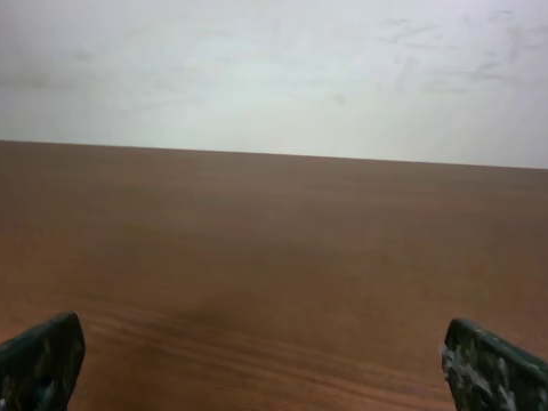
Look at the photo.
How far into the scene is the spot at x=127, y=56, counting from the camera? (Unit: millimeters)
632 mm
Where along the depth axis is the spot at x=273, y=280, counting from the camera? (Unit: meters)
0.371 m
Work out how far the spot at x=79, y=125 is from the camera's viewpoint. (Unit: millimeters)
730 mm
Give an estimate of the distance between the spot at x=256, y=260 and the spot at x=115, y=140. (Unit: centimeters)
47.8 cm
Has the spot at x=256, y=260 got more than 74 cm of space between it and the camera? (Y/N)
N
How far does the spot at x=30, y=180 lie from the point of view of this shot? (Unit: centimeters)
60.8 cm
